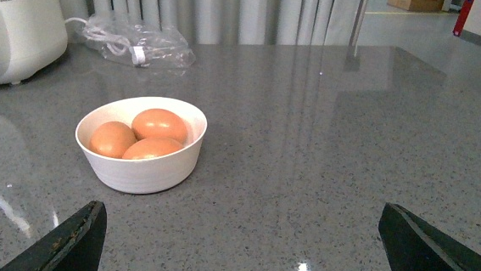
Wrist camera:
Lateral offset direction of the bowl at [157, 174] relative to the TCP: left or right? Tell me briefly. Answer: Left, that's it.
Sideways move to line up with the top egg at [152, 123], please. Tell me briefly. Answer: 65 millimeters to the left.
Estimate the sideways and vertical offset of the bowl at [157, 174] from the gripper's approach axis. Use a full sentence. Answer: It's 51 millimeters to the left and 94 millimeters down in the gripper's frame.
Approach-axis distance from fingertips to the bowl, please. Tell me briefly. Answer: It's 146 millimeters.
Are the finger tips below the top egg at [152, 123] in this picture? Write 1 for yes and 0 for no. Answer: 1.
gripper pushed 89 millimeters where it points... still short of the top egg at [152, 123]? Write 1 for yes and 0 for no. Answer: 1
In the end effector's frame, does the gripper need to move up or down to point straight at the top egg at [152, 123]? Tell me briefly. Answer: It's down in the gripper's frame.
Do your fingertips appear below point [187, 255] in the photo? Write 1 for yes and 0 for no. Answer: 0.
